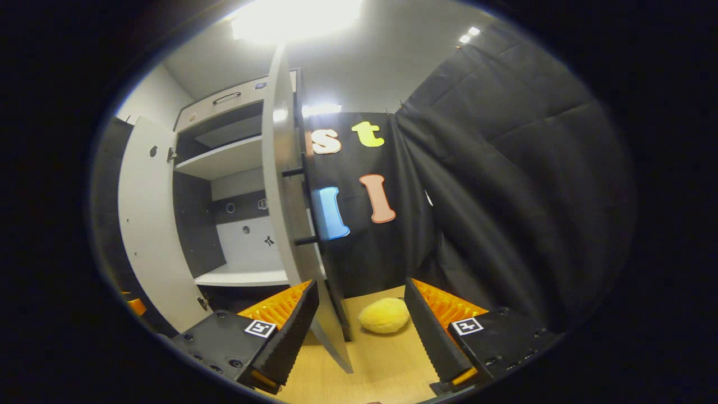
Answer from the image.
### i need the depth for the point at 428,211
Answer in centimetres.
102 centimetres

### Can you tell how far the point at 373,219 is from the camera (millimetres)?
939 millimetres

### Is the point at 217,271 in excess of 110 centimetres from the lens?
no

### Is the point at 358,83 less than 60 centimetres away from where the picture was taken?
no

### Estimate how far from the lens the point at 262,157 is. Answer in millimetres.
179 millimetres

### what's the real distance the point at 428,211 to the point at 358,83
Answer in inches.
48 inches

